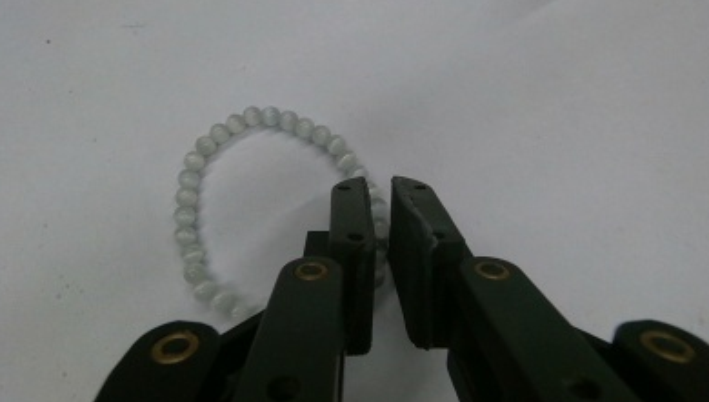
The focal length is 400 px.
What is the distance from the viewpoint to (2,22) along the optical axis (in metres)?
0.14

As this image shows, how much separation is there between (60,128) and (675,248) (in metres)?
0.19

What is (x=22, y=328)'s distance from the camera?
107mm

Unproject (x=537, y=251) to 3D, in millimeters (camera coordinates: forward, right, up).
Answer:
(110, 51, -14)

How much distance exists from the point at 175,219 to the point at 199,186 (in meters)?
0.01

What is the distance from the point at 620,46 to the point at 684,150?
0.04 m

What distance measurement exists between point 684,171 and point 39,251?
19.2 cm

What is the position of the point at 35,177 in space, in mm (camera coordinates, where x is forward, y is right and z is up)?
(121, -99, 7)

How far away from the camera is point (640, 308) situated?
0.10 metres

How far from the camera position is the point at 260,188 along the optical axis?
0.12 m

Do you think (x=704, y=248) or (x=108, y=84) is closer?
(x=704, y=248)

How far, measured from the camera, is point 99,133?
0.413 feet

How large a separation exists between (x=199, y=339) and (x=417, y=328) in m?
0.04

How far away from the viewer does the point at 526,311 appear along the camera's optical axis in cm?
6.2

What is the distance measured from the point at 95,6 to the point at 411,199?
139 millimetres

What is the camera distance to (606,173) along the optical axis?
118mm

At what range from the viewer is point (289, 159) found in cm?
12.1

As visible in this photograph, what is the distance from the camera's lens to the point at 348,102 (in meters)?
0.13

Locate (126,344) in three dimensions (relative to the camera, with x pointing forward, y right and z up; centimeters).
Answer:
(10.5, -6.2, -3.9)

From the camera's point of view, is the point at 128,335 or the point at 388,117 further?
the point at 388,117

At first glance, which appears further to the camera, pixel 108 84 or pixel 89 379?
pixel 108 84
